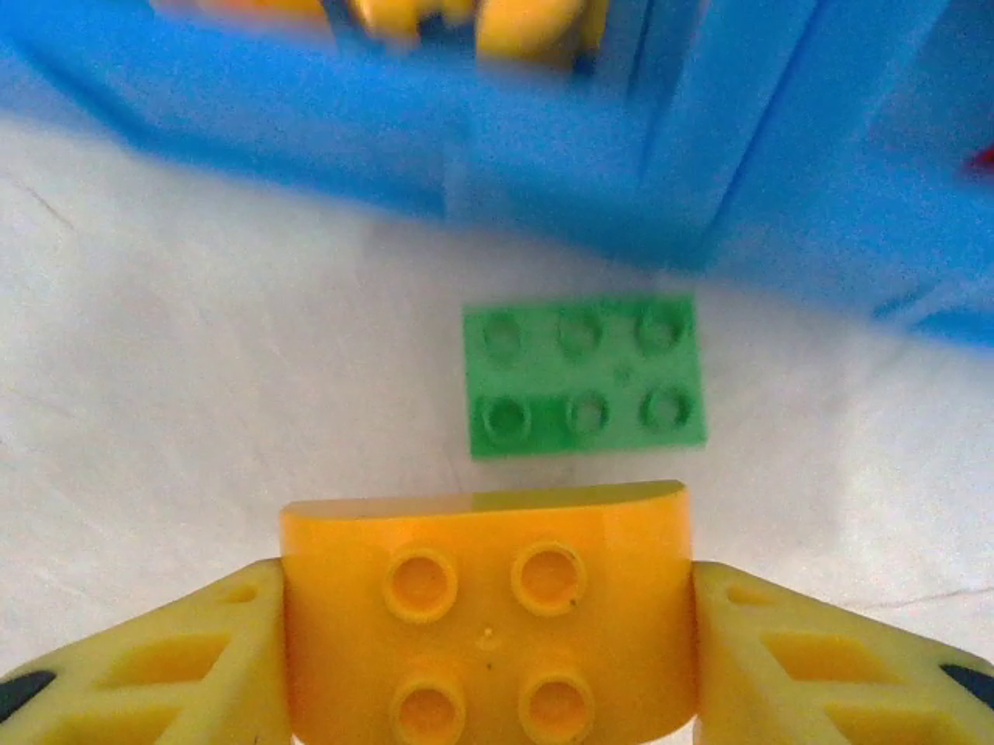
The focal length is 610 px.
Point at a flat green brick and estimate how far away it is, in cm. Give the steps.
Pixel: (583, 376)
Endpoints: (467, 382), (701, 367)
Size in the image = sqrt((701 - 467)^2 + (382 - 367)^2) = 234 px
Physical size: about 4.9 cm
Depth = focal length * physical size / size in the image = 610 * 4.9 / 234 = 12.8 cm
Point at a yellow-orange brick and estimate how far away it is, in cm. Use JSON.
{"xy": [482, 536], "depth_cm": 7.6}
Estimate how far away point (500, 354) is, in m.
0.13
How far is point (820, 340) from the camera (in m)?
0.14
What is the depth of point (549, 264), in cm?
14.8
